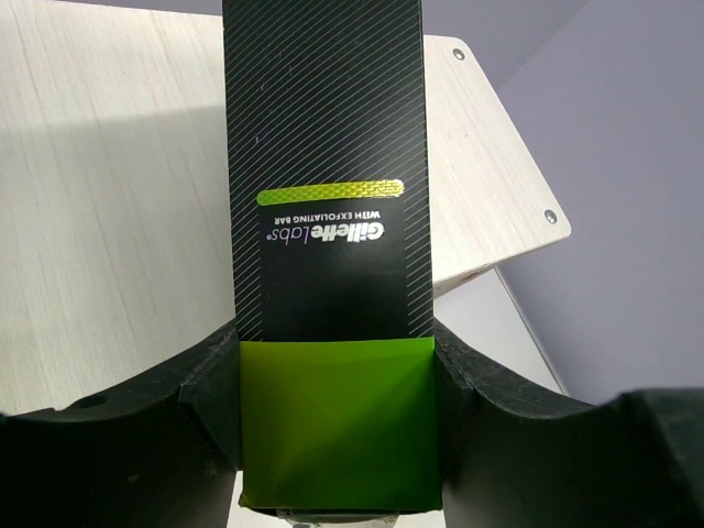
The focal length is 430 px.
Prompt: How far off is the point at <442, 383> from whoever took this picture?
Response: 3.8 in

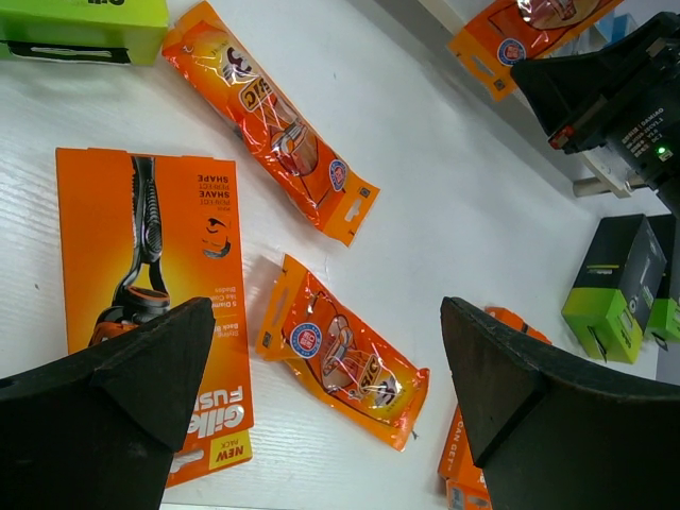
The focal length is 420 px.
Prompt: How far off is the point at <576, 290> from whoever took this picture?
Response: 21.1 in

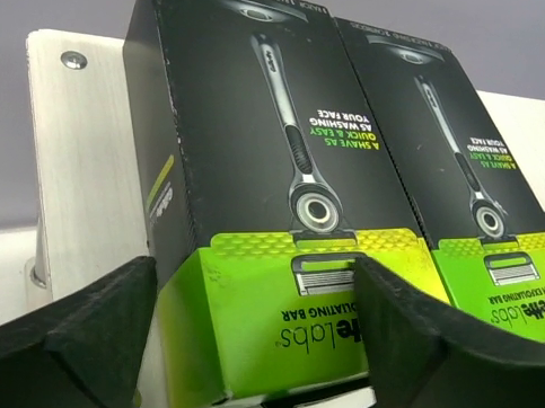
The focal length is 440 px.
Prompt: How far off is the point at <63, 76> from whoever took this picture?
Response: 8.4 in

